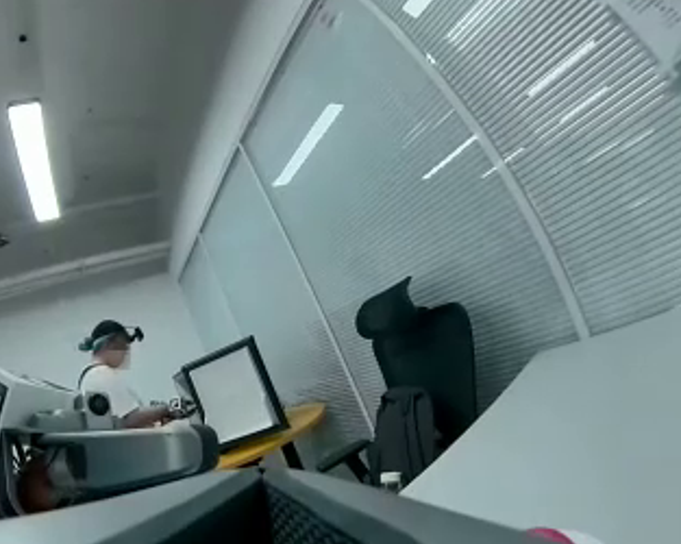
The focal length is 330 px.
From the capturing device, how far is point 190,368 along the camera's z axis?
1.488 m

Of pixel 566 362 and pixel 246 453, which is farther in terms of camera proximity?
pixel 246 453

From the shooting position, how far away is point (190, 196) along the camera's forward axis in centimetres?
283.5

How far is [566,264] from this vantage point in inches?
36.46

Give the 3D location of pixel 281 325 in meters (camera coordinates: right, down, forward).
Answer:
(-0.398, 0.364, 2.207)

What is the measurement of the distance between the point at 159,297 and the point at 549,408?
4056 mm

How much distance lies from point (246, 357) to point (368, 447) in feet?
2.269

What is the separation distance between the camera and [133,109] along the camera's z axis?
2.661 m

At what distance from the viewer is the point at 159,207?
11.885 feet

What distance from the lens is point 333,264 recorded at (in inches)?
66.92

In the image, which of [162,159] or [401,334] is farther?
[162,159]

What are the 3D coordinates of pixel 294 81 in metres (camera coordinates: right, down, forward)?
(-0.201, -0.982, 1.588)

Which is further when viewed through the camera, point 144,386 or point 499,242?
point 144,386

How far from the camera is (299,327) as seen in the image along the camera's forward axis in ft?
6.742

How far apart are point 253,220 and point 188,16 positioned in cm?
181.7

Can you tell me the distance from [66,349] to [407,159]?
12.632 ft

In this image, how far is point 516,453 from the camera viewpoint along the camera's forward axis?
20.28 inches
